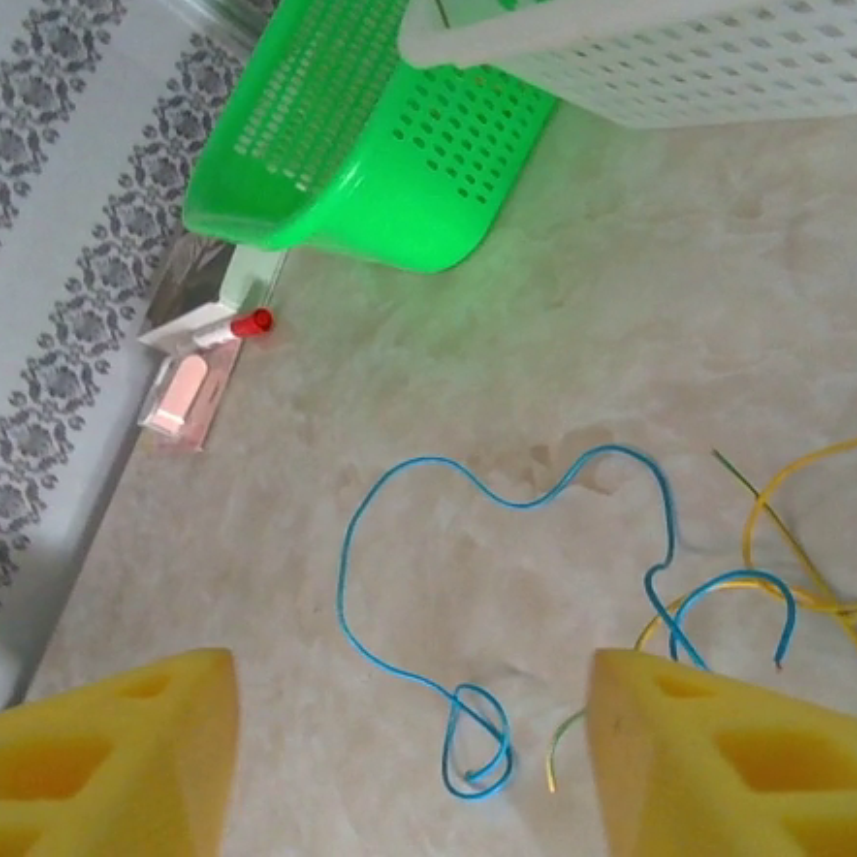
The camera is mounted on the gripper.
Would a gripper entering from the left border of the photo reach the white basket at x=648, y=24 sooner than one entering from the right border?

no

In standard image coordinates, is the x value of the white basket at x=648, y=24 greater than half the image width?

yes

